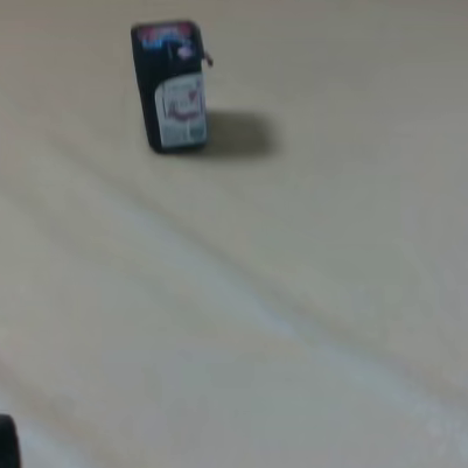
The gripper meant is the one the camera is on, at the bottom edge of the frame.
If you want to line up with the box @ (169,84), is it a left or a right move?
left
